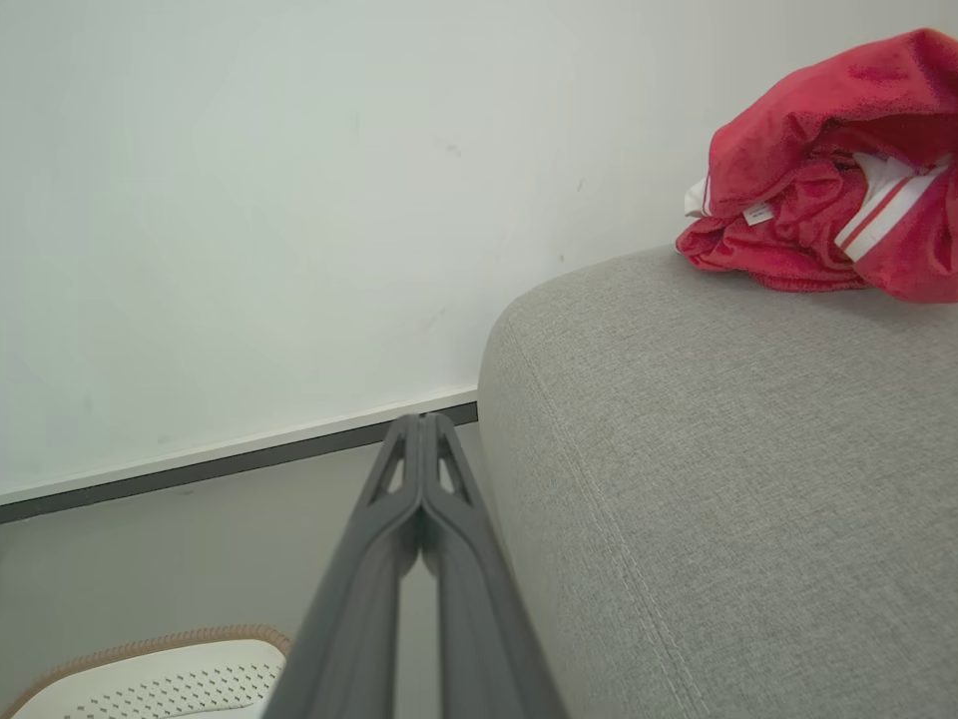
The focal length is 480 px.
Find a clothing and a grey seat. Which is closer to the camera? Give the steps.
Clothing: at (848, 189), depth ≈ 26.3 cm
Grey seat: at (738, 450), depth ≈ 23.4 cm
Comparison: 23.4 < 26.3
Answer: grey seat
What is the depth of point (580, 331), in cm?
36.5
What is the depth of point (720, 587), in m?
0.20
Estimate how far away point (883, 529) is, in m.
0.18
